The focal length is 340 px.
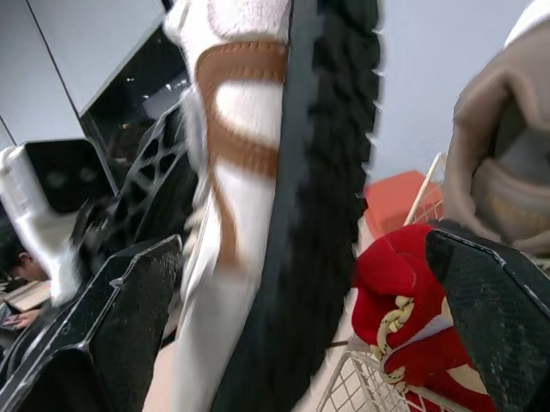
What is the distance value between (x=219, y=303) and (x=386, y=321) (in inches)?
4.56

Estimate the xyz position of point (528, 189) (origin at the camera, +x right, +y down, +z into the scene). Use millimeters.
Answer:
(118, -9, 154)

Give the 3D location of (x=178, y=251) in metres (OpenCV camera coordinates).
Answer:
(-0.027, 0.012, 0.094)

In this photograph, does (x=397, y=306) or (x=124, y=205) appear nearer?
(x=124, y=205)

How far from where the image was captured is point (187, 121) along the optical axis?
0.104m

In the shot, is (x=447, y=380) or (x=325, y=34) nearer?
(x=325, y=34)

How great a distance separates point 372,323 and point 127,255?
15.5 cm

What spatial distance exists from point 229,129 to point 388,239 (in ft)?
0.389

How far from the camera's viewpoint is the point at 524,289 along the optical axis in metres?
0.062

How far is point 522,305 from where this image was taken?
0.062 meters

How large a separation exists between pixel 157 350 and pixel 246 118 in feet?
0.203

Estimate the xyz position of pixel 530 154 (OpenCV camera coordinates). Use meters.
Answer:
(0.132, -0.028, 0.169)

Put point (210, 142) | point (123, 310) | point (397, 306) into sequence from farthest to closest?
point (397, 306) > point (210, 142) > point (123, 310)

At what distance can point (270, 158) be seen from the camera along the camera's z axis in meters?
0.086

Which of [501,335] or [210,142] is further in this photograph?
[210,142]

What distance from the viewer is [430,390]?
0.537 feet

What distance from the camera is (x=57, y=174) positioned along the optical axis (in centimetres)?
17.6

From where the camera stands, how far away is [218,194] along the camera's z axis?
0.306 feet

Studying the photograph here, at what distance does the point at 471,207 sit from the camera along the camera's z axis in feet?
0.564

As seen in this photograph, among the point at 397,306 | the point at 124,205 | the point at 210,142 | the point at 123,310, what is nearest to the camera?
the point at 123,310

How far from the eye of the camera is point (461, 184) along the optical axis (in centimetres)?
17.5

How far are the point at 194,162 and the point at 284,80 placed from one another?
1.60 inches

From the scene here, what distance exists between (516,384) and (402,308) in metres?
0.111
